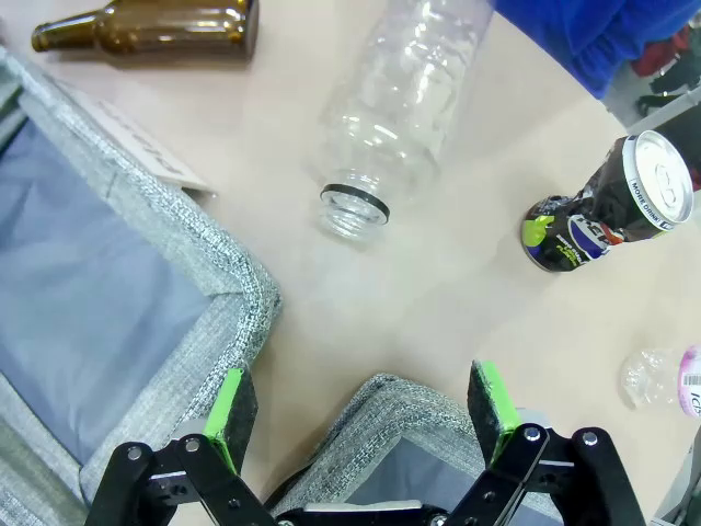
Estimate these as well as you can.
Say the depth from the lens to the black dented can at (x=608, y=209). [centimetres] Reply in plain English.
That's 18.7cm.

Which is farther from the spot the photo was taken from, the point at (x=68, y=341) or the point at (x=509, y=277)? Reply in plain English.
The point at (x=509, y=277) sits farther back.

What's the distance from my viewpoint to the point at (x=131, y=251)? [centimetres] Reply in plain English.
Close to 23.4cm.

